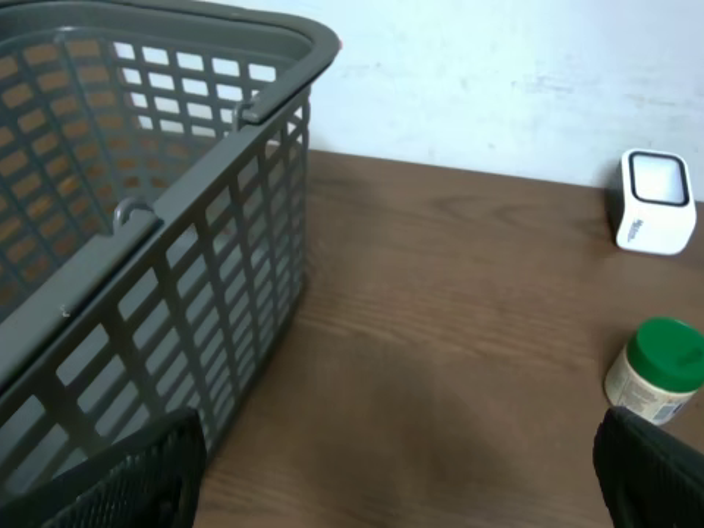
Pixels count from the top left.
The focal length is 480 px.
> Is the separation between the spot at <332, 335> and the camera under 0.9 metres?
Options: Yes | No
Yes
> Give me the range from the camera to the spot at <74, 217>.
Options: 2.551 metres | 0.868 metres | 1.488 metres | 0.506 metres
0.506 metres
